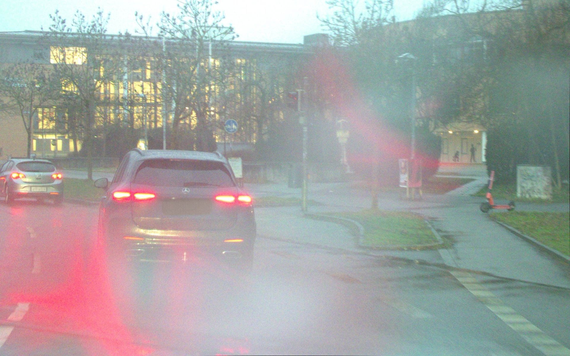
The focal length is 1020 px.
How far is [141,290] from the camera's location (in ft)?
37.1

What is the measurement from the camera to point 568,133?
3819 centimetres

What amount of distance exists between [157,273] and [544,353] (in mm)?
5091

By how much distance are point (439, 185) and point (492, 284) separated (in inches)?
982

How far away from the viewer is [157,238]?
11.4m

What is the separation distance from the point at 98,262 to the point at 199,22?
89.9ft

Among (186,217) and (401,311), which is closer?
(401,311)

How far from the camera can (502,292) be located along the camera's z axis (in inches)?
463

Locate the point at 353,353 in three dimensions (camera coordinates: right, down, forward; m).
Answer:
(0.53, 1.36, 7.77)

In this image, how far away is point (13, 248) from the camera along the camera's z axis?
1600 cm

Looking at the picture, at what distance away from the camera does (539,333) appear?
8.96 m

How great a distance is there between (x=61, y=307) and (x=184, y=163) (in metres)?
2.38

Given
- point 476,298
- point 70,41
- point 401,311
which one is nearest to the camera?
point 401,311

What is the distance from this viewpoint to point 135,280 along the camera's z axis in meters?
11.4

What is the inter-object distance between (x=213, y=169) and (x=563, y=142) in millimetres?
22732

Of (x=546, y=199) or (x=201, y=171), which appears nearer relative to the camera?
(x=201, y=171)

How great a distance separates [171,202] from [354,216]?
12356mm

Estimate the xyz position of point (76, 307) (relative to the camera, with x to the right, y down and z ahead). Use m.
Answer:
(-2.02, 1.29, 9.95)

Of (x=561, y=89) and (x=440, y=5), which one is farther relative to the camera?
(x=440, y=5)

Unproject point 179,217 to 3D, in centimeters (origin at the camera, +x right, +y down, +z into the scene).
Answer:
(-118, 48, 1151)

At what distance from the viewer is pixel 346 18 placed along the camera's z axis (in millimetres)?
26083

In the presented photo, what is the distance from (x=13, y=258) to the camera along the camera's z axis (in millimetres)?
14797

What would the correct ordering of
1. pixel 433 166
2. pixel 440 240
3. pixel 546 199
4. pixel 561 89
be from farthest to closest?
pixel 433 166
pixel 561 89
pixel 546 199
pixel 440 240
